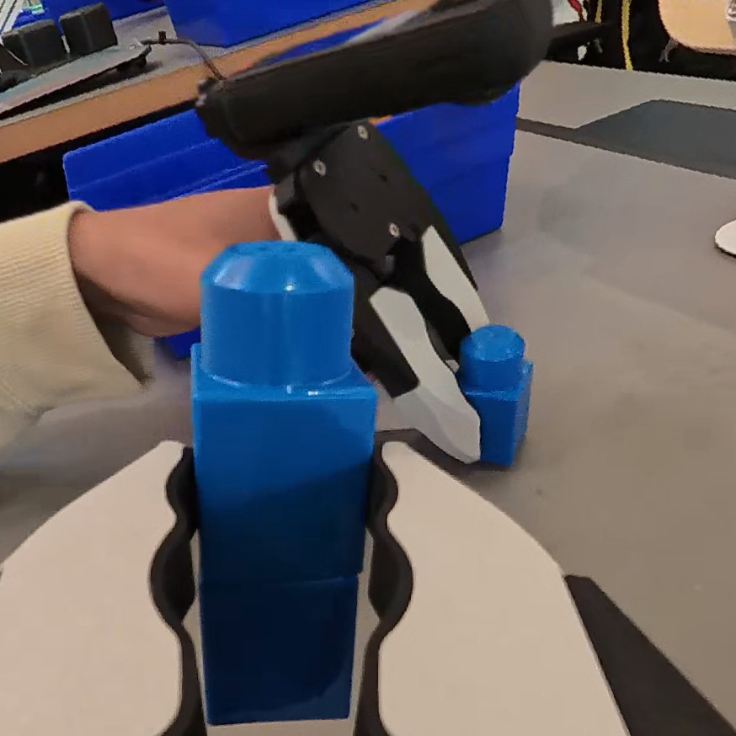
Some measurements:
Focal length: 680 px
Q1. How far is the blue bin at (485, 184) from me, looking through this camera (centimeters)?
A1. 52.3

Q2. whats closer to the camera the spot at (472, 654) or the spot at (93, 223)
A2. spot at (472, 654)

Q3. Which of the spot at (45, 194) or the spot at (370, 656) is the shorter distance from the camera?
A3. spot at (370, 656)

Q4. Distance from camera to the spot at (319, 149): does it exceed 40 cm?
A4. no

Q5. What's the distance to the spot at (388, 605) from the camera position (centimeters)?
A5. 9.7

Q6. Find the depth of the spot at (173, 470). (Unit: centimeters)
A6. 11.0

